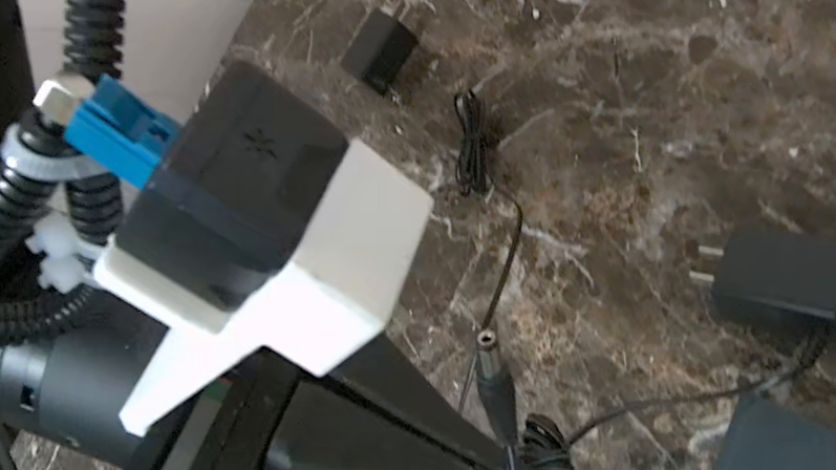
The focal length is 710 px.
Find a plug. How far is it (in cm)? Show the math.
Location: (781, 283)
Opposite edges: (761, 332), (785, 232)
Size in pixels = sqrt((785 - 761)^2 + (332 - 232)^2) = 103 px
Real size ≈ 3.9 cm
Distance = focal length * real size / size in pixels = 710 * 3.9 / 103 = 26.9 cm
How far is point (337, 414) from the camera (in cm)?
18.0
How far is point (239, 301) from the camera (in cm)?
12.9
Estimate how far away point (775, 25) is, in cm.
35.6
